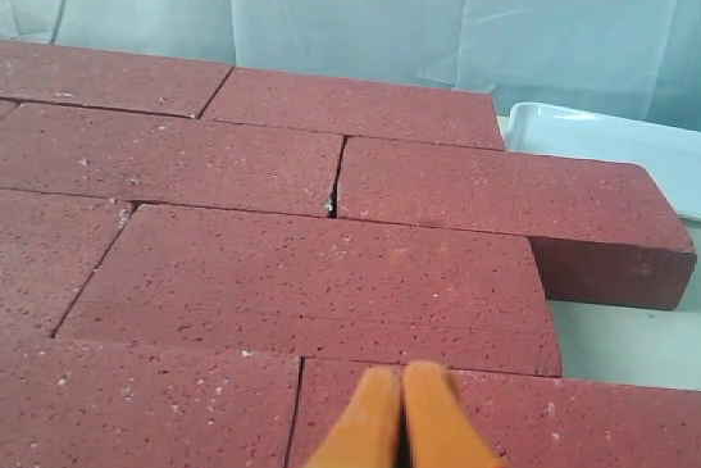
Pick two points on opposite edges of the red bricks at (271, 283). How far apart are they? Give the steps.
Real span: about 23.6 cm
Edges: (98, 270), (547, 305)
Apparent span = sqrt((547 - 98)^2 + (305 - 270)^2) = 450 px
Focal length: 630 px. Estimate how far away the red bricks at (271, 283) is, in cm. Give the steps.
Depth = focal length * real span / apparent span = 630 * 23.6 / 450 = 33.0 cm
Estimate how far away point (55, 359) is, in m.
0.276
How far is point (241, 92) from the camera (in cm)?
53.4
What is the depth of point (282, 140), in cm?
47.1
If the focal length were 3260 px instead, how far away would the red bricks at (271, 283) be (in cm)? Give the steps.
Depth = focal length * real span / apparent span = 3260 * 23.6 / 450 = 171.0 cm
